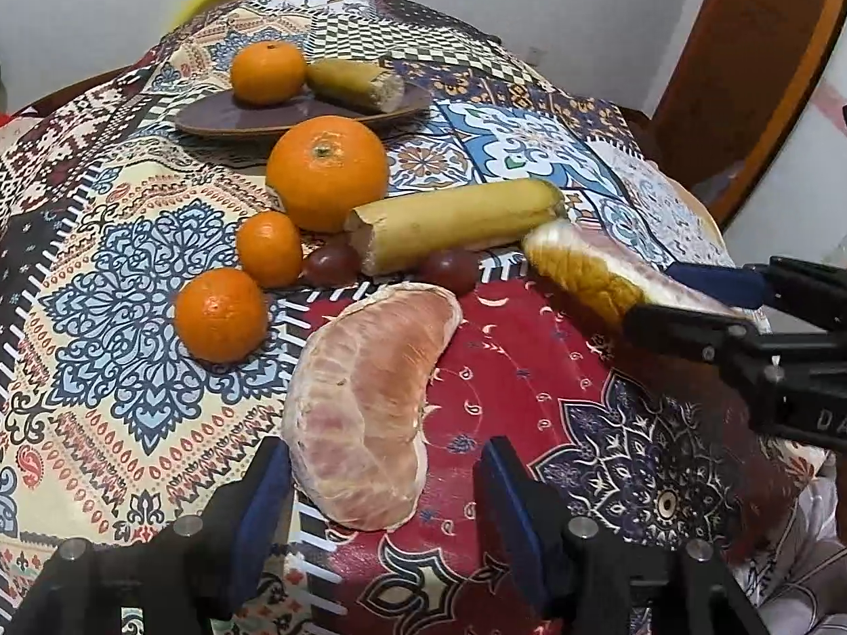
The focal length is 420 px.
In a top-to-bottom list of what's in the photo, would the peeled pink pomelo segment be placed after the half banana?

Yes.

If you ran np.flipud on the photo, which side would the dark plate at <225, 119> appear on, right or left?

Left.

After a quarter turn clockwise of the image, which of the peeled pink pomelo segment or the half banana lies closer to the right edge?

The half banana.

